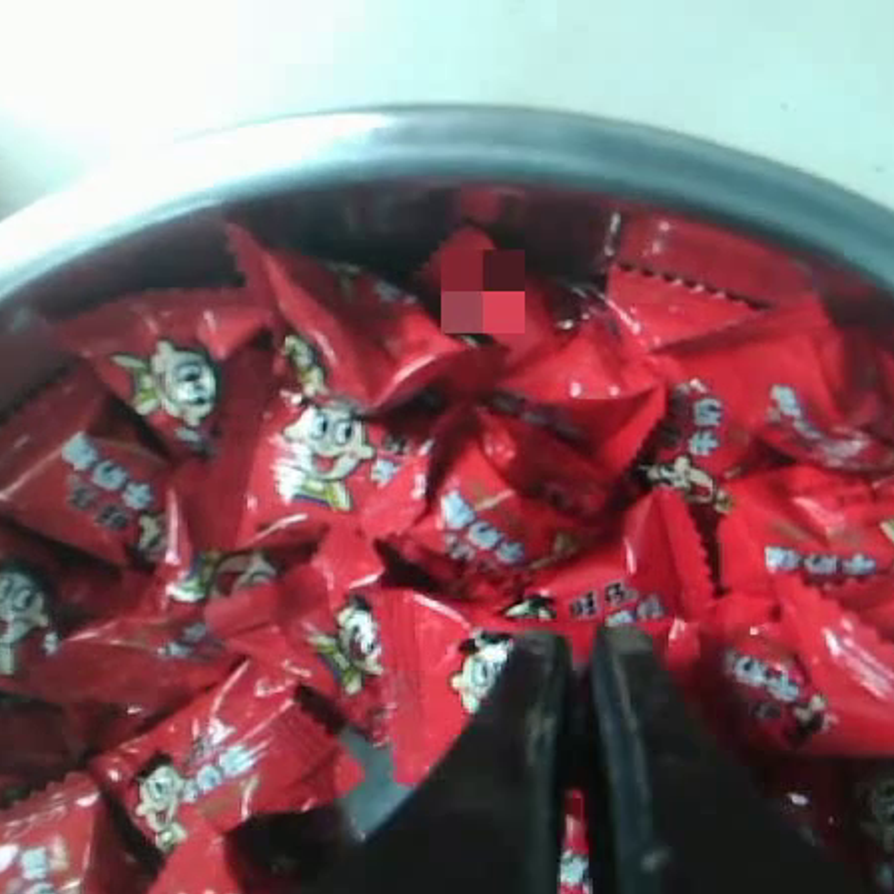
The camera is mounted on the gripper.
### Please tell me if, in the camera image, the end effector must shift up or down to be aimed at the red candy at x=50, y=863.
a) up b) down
b

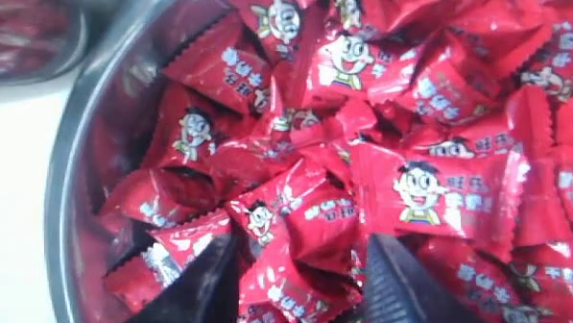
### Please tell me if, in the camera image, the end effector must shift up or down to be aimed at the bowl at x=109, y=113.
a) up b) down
a

